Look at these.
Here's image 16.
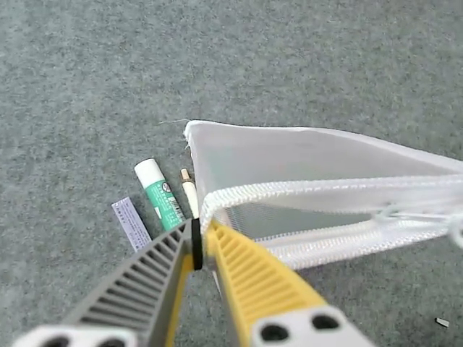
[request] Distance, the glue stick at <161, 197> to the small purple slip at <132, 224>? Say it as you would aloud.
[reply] three centimetres
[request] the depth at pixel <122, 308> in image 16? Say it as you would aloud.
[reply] eight centimetres
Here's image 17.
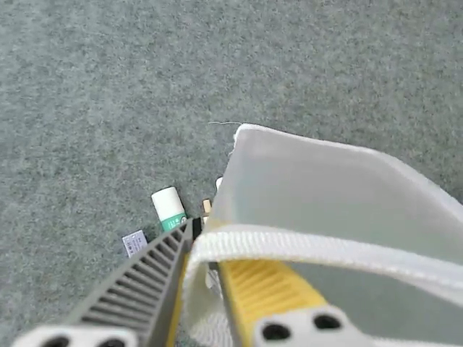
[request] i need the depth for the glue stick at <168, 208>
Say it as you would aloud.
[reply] twenty-four centimetres
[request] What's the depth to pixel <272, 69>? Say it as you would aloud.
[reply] thirty-one centimetres
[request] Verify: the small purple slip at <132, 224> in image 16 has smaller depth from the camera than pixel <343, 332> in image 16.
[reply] no
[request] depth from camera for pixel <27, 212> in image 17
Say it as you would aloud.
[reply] twenty-four centimetres
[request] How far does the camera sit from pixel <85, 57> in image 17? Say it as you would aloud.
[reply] twenty-seven centimetres
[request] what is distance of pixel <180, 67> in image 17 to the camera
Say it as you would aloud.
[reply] twenty-nine centimetres
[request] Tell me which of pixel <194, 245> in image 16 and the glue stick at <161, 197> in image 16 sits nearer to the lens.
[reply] pixel <194, 245> in image 16
